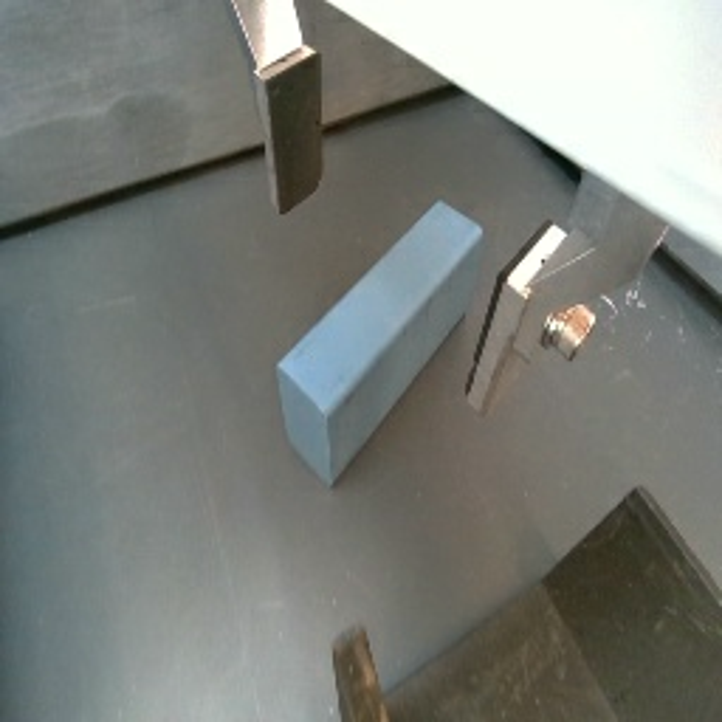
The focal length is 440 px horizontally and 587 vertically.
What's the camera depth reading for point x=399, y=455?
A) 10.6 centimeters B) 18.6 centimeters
B

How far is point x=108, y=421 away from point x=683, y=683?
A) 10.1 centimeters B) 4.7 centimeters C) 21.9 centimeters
C

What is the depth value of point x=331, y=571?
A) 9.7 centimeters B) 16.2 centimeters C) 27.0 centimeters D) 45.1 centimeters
B

